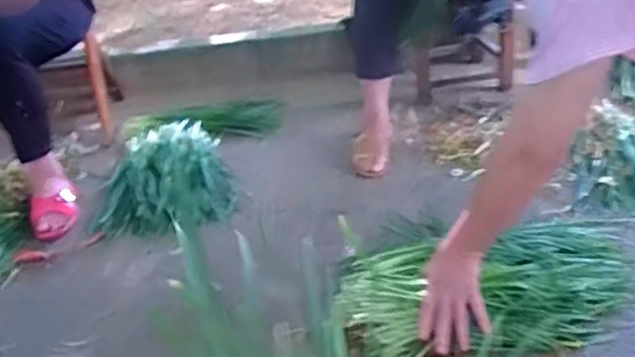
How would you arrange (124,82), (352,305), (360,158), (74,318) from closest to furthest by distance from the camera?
(352,305)
(74,318)
(360,158)
(124,82)

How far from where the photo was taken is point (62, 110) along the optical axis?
1.79m

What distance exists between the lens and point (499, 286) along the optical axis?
108.8cm

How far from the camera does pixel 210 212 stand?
1513mm

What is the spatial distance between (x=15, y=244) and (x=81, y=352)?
0.46 metres

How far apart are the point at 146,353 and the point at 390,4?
963 mm

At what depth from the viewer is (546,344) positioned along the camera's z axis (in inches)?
42.38

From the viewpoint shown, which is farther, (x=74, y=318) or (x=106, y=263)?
(x=106, y=263)

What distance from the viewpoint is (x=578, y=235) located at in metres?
1.31

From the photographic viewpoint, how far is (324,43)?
88.69 inches

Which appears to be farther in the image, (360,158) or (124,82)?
(124,82)

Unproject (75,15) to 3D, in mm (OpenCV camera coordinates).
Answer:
(-588, -394, 1616)

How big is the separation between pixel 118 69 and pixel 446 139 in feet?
3.31

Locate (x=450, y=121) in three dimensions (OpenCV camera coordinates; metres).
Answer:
(0.359, -0.152, 1.799)

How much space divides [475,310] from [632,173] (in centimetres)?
62.4

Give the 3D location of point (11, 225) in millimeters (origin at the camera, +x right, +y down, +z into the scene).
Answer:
(-696, 107, 1513)

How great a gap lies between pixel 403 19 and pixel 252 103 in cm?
50.2

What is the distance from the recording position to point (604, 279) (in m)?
1.19

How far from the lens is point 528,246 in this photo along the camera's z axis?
1.22 metres

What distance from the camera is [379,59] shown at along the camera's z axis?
163.5 cm

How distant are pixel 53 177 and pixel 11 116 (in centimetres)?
17.7

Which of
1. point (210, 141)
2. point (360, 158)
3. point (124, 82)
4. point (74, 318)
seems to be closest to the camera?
point (74, 318)

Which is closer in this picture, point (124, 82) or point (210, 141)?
point (210, 141)
